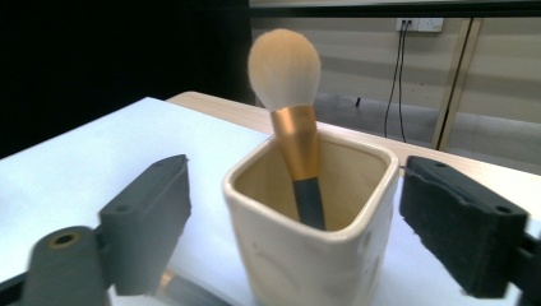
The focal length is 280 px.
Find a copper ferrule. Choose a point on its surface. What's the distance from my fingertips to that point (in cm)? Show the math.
Where the fingertips would meet: pixel (291, 168), depth ~ 11.2 cm
Copper ferrule: pixel (294, 117), depth ~ 17.0 cm
Ahead = object depth - fingertip depth = 17.0 - 11.2 = 5.8 cm
Right of the fingertips ~ 0.6 cm
Down from the fingertips ~ -2.8 cm
Straight-line distance = sqrt(ahead**2 + right**2 + down**2) = sqrt(5.8**2 + 0.6**2 + (-2.8)**2) = 6.5 cm
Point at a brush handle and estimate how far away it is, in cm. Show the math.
Pixel: (305, 186)
Edges: (298, 207), (320, 203)
Size in the image = sqrt((320 - 298)**2 + (207 - 203)**2) = 22 px
Real size ~ 1.4 cm
Depth = focal length * real size / size in the image = 280 * 1.4 / 22 = 17.8 cm
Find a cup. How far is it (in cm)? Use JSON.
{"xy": [313, 267], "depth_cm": 12.8}
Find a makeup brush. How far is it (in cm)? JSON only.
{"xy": [285, 64], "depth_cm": 16.1}
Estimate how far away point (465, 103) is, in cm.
120.4
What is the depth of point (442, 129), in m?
1.317
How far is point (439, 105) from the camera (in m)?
1.266
